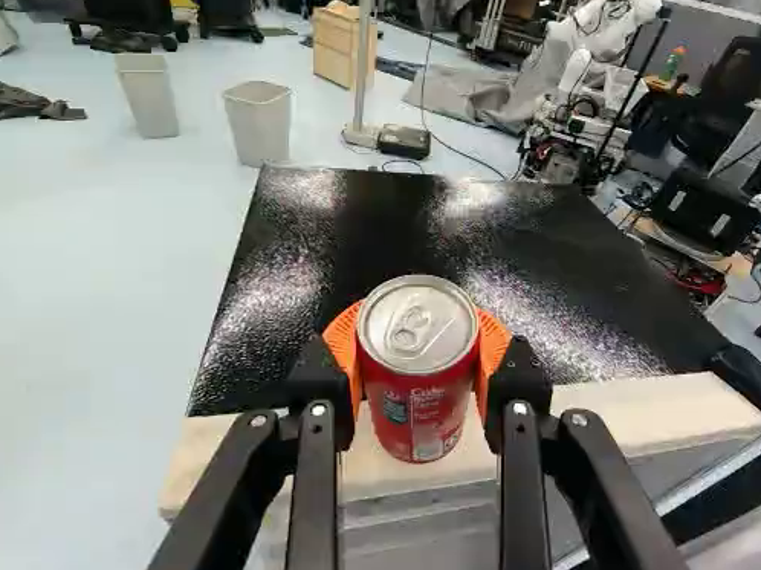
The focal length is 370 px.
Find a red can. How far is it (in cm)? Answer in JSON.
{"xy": [416, 321], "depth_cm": 17.4}
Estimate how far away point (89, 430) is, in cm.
87.3
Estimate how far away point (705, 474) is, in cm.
34.9
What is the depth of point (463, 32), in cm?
648.9
